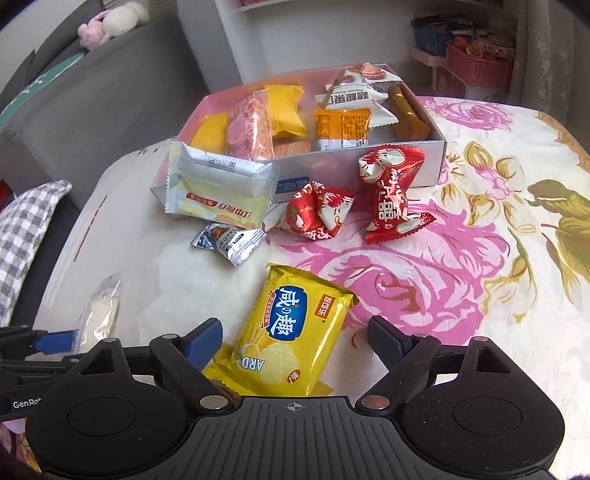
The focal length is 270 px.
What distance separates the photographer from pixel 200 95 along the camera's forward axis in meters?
0.88

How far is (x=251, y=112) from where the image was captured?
21.7 cm

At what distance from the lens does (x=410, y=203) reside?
0.20 meters

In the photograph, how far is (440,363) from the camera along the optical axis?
79 mm

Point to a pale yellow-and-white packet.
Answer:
(221, 184)

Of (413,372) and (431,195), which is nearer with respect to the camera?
(413,372)

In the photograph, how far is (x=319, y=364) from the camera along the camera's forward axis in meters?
0.14

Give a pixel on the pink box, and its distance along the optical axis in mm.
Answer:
(423, 162), 173 mm

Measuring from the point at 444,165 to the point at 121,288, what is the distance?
0.32 metres

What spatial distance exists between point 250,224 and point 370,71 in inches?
8.30

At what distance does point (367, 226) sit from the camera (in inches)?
7.72

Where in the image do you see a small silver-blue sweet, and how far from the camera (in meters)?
(229, 240), 0.194 meters

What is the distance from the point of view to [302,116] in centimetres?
30.9

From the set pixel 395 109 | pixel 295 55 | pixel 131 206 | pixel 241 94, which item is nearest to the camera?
pixel 395 109

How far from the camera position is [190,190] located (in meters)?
0.20

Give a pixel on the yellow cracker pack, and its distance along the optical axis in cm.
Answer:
(295, 332), 14.6 cm

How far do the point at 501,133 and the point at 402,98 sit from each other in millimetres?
137

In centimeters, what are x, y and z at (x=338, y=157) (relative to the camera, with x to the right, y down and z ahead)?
(3.1, -7.0, 18.8)

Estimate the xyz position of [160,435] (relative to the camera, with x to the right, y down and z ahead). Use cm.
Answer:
(-2.7, 3.7, 4.2)

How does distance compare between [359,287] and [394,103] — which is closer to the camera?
[359,287]

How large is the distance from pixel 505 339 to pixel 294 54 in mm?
1167
